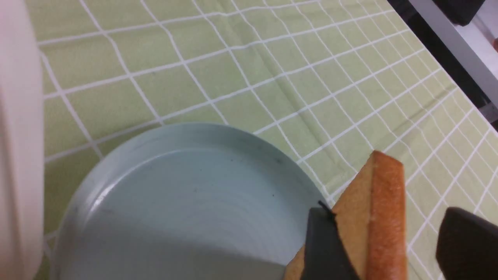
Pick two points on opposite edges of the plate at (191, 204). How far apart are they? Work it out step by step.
Physical size ≈ 17.9 cm
Edges: (70, 201), (317, 201)
Size in the image = 317 − 70 = 247 px
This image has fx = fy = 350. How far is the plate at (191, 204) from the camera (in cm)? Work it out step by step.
Depth = focal length × physical size ÷ size in the image = 350 × 17.9 ÷ 247 = 25.4 cm
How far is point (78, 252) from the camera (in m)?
0.20
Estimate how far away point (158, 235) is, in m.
0.23
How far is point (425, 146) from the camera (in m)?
0.47
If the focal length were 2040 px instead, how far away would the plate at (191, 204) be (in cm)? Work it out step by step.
Depth = focal length × physical size ÷ size in the image = 2040 × 17.9 ÷ 247 = 147.8 cm
